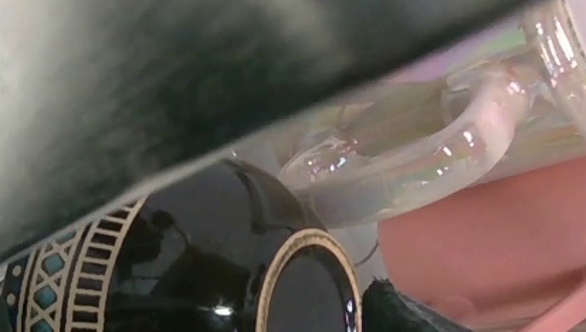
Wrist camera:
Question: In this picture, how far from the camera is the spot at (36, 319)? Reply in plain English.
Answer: About 12.2 centimeters.

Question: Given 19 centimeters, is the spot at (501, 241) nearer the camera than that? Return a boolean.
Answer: false

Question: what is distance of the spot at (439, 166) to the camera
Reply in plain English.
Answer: The depth is 17.9 centimeters.

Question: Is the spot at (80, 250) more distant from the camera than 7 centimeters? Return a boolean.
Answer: true

